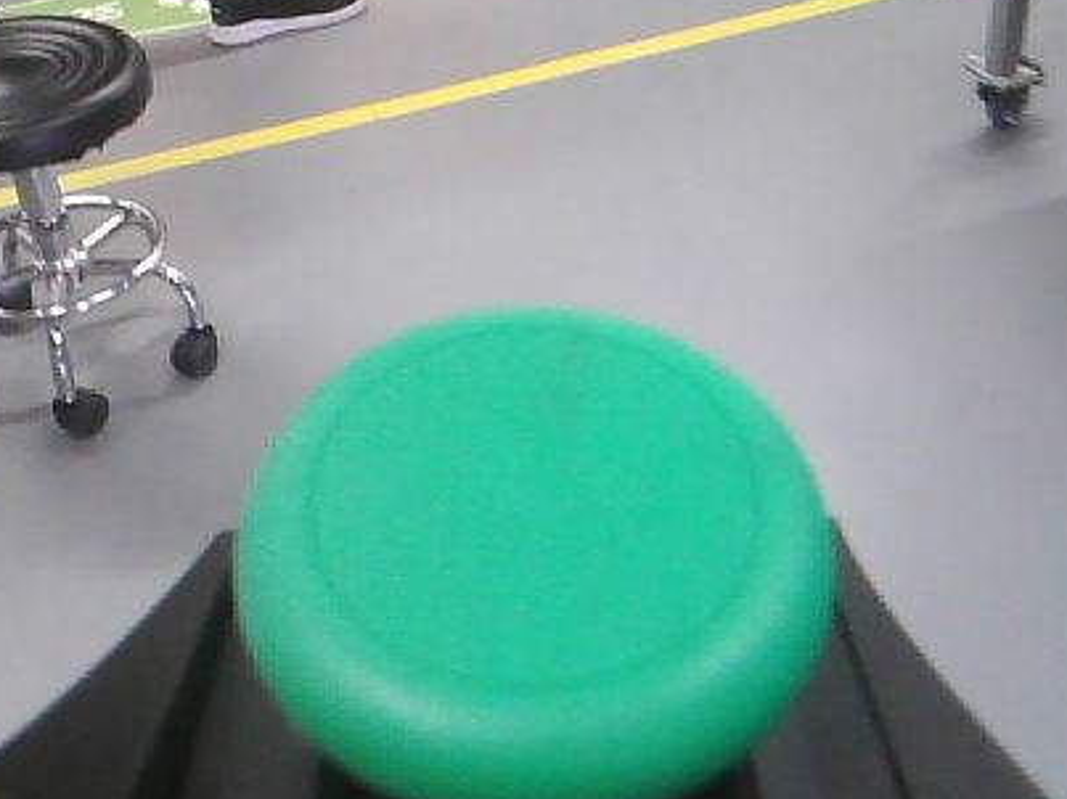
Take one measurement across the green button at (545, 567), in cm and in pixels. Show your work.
Real size ≈ 3.7 cm
Edge pixels: (239, 567), (832, 567)
Apparent size = 832 − 239 = 593 px
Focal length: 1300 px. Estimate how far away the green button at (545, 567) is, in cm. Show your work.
Depth = focal length × real size / apparent size = 1300 × 3.7 / 593 = 8.1 cm
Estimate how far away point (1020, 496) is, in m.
1.43
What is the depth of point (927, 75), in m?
2.19
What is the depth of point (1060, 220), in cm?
182.8
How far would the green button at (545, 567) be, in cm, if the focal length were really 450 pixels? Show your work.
Depth = focal length × real size / apparent size = 450 × 3.7 / 593 = 2.8 cm
